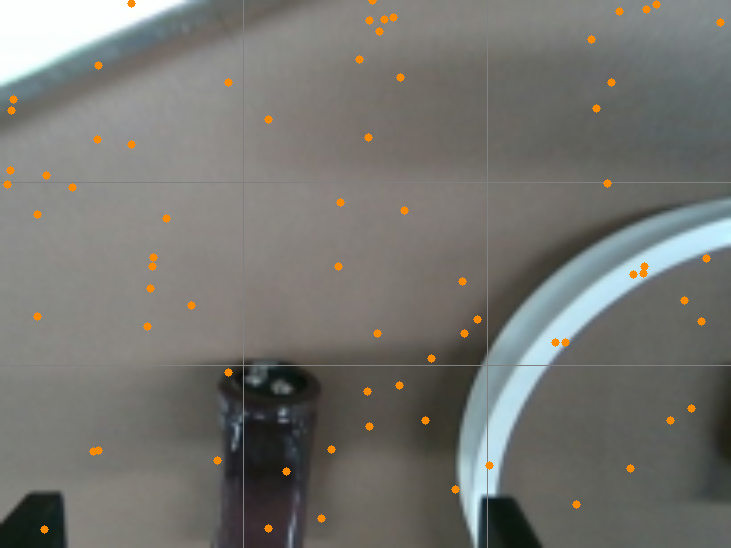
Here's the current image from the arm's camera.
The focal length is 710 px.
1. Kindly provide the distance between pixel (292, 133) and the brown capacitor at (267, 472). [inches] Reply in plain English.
Approximately 3.8 in.
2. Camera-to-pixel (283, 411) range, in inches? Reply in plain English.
The camera is 7.7 in from pixel (283, 411).
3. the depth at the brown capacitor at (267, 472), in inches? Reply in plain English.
It's roughly 7.8 in from the lens.
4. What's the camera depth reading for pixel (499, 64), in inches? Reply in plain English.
Estimated at 7.7 in.
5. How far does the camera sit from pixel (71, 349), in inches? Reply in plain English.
Somewhere near 8.5 in.
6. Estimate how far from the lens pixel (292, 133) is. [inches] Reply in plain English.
Roughly 7.8 in.
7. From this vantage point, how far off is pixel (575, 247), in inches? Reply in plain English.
Pixel (575, 247) sits about 8.3 in away.
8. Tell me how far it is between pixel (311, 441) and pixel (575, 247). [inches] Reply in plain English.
They're about 3.8 in apart.
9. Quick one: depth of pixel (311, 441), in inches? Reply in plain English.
It's about 8.1 in away.
